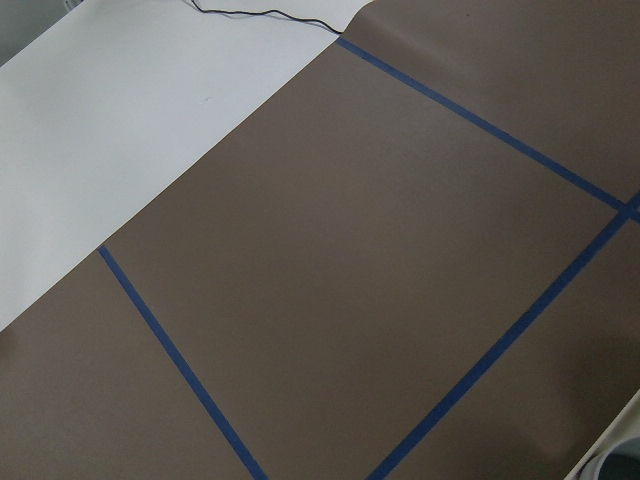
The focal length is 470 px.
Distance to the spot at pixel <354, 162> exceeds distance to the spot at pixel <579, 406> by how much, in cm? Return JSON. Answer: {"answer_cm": 15.4}
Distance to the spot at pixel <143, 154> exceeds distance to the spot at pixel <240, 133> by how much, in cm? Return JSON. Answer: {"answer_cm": 17.5}
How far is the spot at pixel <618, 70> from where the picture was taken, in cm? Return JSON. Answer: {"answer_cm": 48.8}
